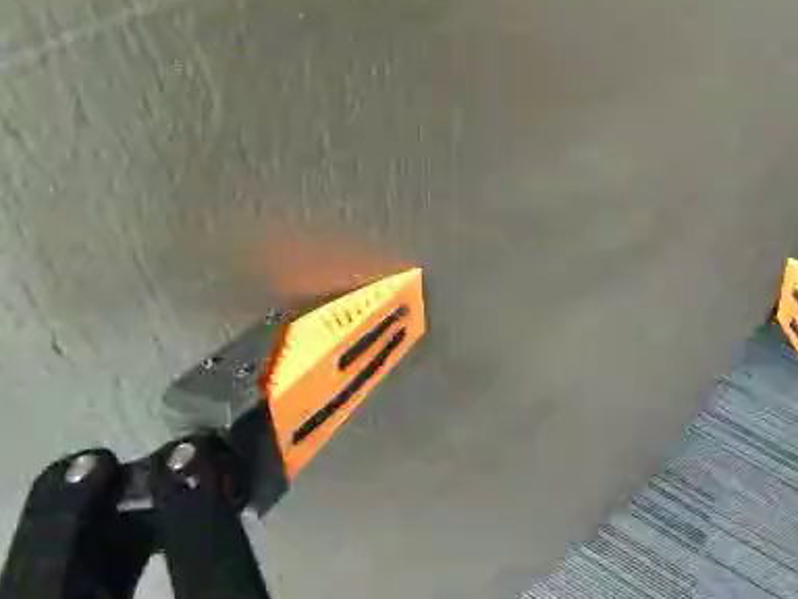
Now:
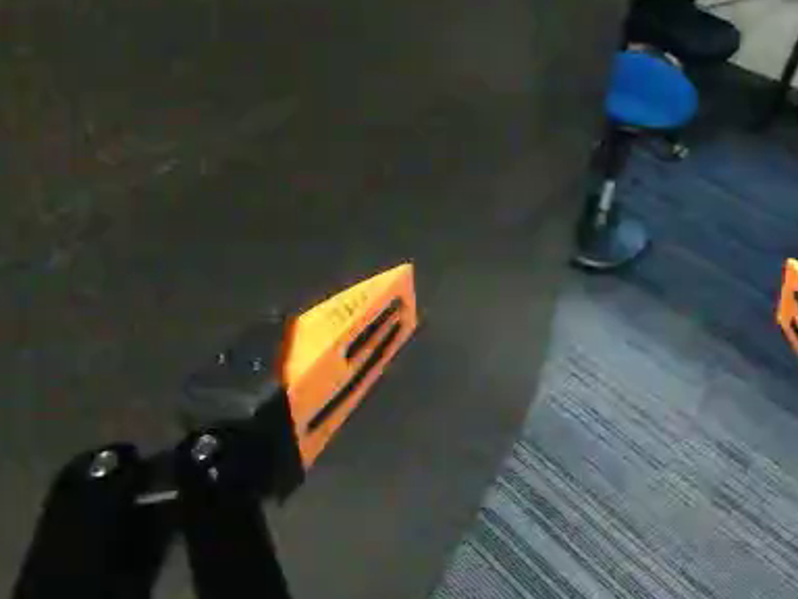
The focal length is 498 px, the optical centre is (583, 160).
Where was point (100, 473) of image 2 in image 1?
on the gripper
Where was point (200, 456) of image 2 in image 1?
on the gripper
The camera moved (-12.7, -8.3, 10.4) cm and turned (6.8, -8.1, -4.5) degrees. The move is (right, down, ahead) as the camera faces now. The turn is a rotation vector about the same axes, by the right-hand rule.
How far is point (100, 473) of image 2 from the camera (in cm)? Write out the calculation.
Match in image 1: it moves with the camera, so can't triangulate
Depth by eye ≈ 9.9 cm
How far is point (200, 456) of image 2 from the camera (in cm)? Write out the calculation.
Match in image 1: it moves with the camera, so can't triangulate
Depth by eye ≈ 10.1 cm
